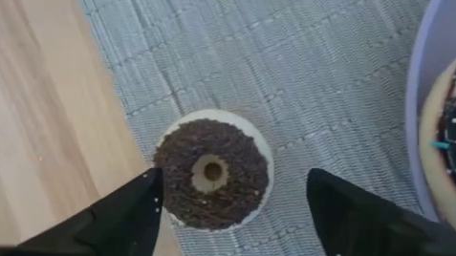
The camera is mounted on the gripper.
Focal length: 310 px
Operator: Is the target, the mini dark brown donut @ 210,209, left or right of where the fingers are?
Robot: Left.
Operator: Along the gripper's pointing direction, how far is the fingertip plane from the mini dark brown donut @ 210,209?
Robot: 0.3in.
